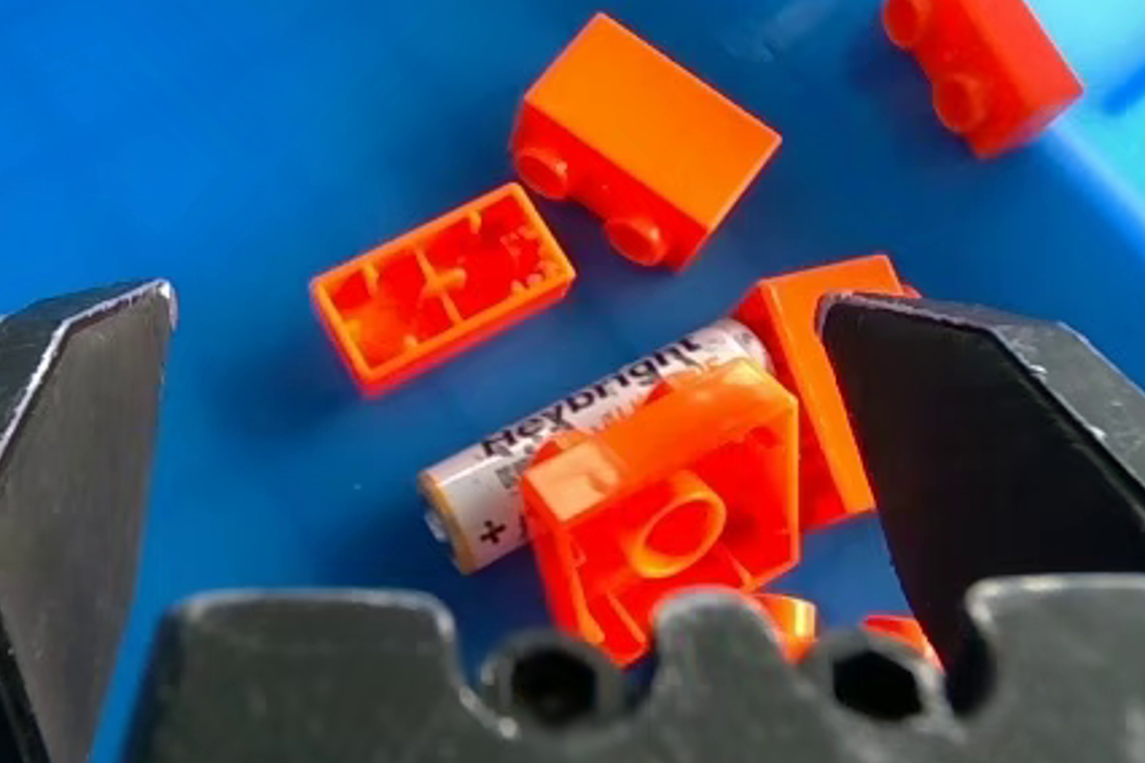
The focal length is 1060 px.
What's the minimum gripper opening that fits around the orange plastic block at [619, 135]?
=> 0.033 meters
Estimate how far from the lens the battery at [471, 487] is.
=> 0.139 meters
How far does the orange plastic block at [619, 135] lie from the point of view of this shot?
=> 0.156 meters
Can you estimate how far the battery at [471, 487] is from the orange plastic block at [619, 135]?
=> 0.056 meters
